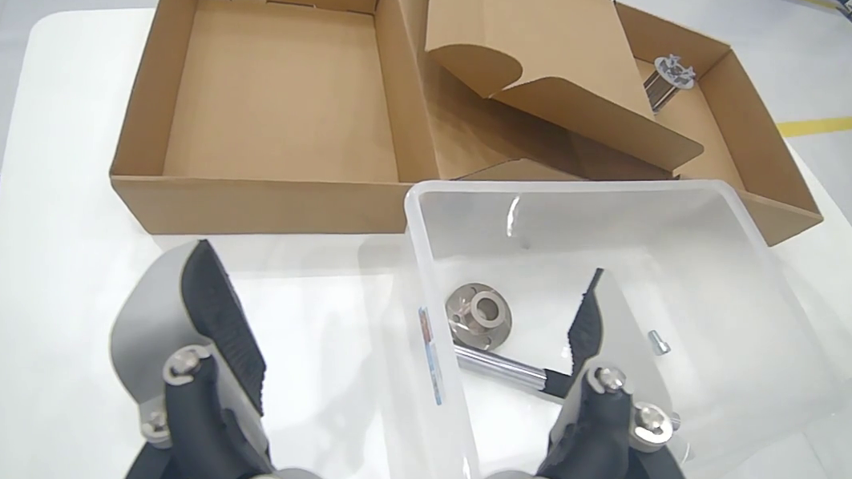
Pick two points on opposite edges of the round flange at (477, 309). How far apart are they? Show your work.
True span ≈ 5.6 cm
Opposite edges: (469, 283), (489, 349)
Span in the image = sqrt((489 - 469)^2 + (349 - 283)^2) = 69 px
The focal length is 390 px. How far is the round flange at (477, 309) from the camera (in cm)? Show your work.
Depth = focal length * true span / span in the image = 390 * 5.6 / 69 = 31.7 cm
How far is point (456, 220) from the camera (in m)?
0.29
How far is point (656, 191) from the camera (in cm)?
31.3
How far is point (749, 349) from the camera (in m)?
0.30
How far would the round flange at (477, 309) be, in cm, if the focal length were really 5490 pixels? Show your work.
Depth = focal length * true span / span in the image = 5490 * 5.6 / 69 = 445.6 cm
